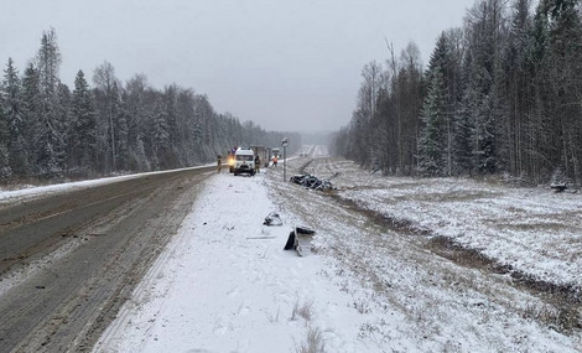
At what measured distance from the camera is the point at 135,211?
14.9 meters

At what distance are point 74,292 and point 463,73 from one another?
6092 cm

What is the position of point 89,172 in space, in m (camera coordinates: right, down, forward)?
(-26.29, -0.44, 53.78)

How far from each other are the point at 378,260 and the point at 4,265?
31.0 ft

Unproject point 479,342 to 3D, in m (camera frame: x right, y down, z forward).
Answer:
(3.41, 3.01, 7.50)

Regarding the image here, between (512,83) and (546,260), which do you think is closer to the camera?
(546,260)

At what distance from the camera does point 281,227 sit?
526 inches

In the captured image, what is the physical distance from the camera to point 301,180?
120ft

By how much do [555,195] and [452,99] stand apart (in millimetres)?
31241

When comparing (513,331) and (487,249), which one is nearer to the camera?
(513,331)

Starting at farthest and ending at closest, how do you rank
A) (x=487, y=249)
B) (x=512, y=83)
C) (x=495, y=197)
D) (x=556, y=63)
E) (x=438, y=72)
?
(x=438, y=72) > (x=512, y=83) > (x=556, y=63) > (x=495, y=197) > (x=487, y=249)

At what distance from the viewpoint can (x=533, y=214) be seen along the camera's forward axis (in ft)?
66.3

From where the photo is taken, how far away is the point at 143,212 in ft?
48.4

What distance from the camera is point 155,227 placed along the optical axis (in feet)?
40.3

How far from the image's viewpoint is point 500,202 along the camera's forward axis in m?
24.8

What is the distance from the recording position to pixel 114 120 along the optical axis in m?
68.1

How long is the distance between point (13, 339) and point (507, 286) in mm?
11342

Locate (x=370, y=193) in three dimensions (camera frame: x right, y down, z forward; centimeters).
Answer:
(631, 141, 3313)

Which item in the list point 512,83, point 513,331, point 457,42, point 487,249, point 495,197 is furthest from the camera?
point 457,42

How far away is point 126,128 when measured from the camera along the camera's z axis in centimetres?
7186

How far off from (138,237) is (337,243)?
6.25 m

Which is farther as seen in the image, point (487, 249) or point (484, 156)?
point (484, 156)

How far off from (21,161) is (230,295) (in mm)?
52070
